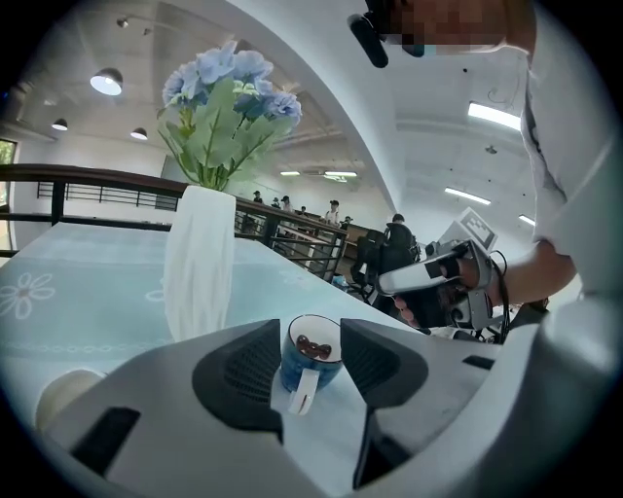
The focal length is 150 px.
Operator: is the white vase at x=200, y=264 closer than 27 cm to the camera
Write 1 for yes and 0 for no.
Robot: 1
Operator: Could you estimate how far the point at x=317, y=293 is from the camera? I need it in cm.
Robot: 48.1 cm
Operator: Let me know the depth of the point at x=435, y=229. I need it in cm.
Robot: 378.0 cm
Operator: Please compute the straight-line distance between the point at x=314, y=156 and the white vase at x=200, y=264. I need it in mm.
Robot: 5437 mm
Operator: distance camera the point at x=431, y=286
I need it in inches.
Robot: 5.8 in
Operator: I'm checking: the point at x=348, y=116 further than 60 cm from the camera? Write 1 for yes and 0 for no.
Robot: 1
